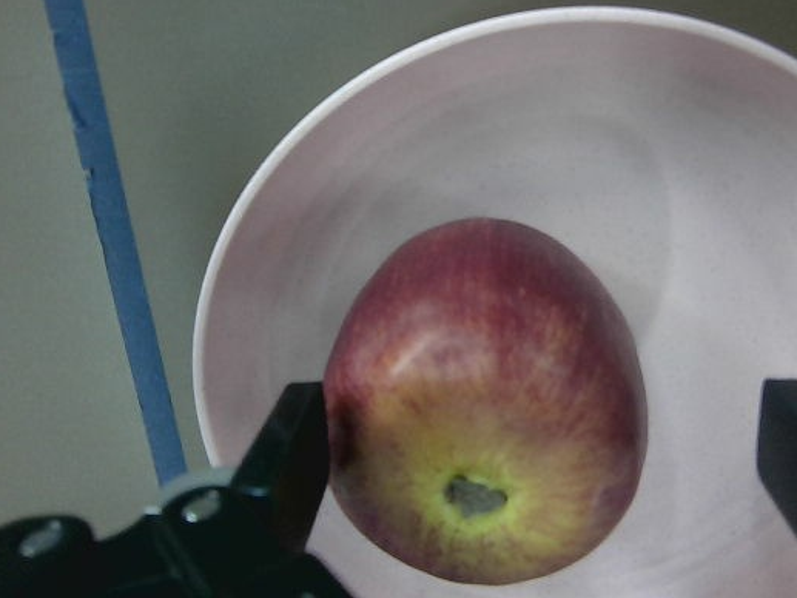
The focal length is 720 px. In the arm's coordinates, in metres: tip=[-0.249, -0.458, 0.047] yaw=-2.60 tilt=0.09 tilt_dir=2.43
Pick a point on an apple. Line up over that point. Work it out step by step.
Apple: pixel (484, 399)
Spot straight below the gripper: (540, 402)
Gap right in the picture: about -0.012 m
Gap up in the picture: about 0.013 m
Picture right, in the arm's axes = (cos(yaw), sin(yaw)) = (cos(-2.60), sin(-2.60)) = (-0.857, -0.516)
Picture up, in the arm's axes = (-sin(yaw), cos(yaw)) = (0.516, -0.857)
Move = gap right * picture right + gap up * picture up = -0.012 * (-0.857, -0.516) + 0.013 * (0.516, -0.857) = (0.017, -0.005) m
Goal = tip + move = (-0.249, -0.458) + (0.017, -0.005) = (-0.232, -0.463) m
Length of the move = sqrt(0.017^2 + (-0.005)^2) = 0.018 m
Already lined up (within 0.02 m)? 0.018 < 0.02, so yes
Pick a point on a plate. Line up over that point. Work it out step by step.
Plate: pixel (754, 247)
Spot straight below the gripper: (540, 402)
Gap right in the picture: about 0.062 m
Gap up in the picture: about 0.018 m
Picture right, in the arm's axes = (cos(yaw), sin(yaw)) = (cos(-2.60), sin(-2.60)) = (-0.857, -0.516)
Picture up, in the arm's axes = (-sin(yaw), cos(yaw)) = (0.516, -0.857)
Move = gap right * picture right + gap up * picture up = 0.062 * (-0.857, -0.516) + 0.018 * (0.516, -0.857) = (-0.044, -0.047) m
Goal = tip + move = (-0.249, -0.458) + (-0.044, -0.047) = (-0.293, -0.505) m
Length of the move = sqrt((-0.044)^2 + (-0.047)^2) = 0.064 m
Already lined up (within 0.02 m)? 0.064 >= 0.02, so no
